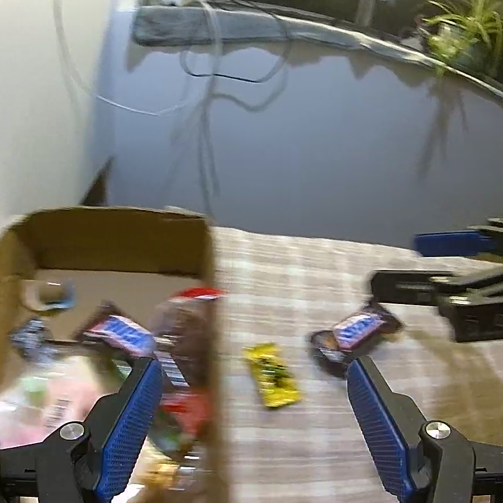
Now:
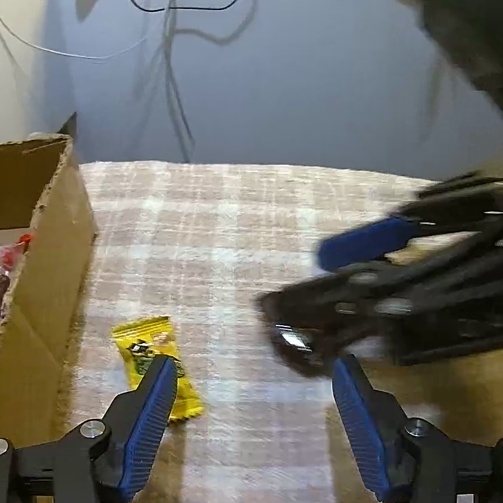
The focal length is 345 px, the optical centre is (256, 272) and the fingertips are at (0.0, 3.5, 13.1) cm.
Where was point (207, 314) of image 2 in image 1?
[296, 342]
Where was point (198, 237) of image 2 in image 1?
[280, 291]
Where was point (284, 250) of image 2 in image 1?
[336, 302]
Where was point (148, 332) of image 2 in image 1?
[263, 352]
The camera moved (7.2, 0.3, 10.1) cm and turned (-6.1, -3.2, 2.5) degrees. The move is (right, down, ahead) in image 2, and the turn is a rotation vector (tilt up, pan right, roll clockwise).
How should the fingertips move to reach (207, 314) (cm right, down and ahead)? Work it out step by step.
Same point in image 1: (296, 342)
Lens distortion: small
Without the rotation = (296, 342) rotated by (6.1, 3.2, -2.5) degrees = (317, 303)
Shift in x = 317 - 207 = 110 px
Pixels from centre = 317 - 256 = 61 px
Depth = (focal length × move right - pixels from centre × move ahead) / shift = (345 × 7.2 - 61 × 10.1) / 110 = (2484 - 616.1) / 110 = 1867.9 / 110 = 17.0 cm
Right of the camera = (x - centre x) × depth / focal length = (207 - 256) × 17.0 / 345 = -2.4 cm
Down from the camera = (y - centre y) × depth / focal length = (314 - 272) × 17.0 / 345 = 2.1 cm
Offset = (right, down, depth) - fingertips = (-2.4, 2.1, 17.0) - (0.0, 3.5, 13.1) = (-2.4, -1.4, 3.9) cm
Between the fingers? no
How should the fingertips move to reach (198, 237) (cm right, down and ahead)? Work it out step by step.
Same point in image 1: (280, 291)
Lens distortion: small
Without the rotation = (280, 291) rotated by (6.1, 3.2, -2.5) degrees = (299, 253)
Shift in x = 299 - 198 = 101 px
Pixels from centre = 299 - 256 = 43 px
Depth = (focal length × move right - pixels from centre × move ahead) / shift = (345 × 7.2 - 43 × 10.1) / 101 = (2484 - 434.3) / 101 = 2049.7 / 101 = 20.3 cm
Right of the camera = (x - centre x) × depth / focal length = (198 - 256) × 20.3 / 345 = -3.4 cm
Down from the camera = (y - centre y) × depth / focal length = (237 - 272) × 20.3 / 345 = -2.1 cm
Offset = (right, down, depth) - fingertips = (-3.4, -2.1, 20.3) - (0.0, 3.5, 13.1) = (-3.4, -5.6, 7.2) cm
Between the fingers? no
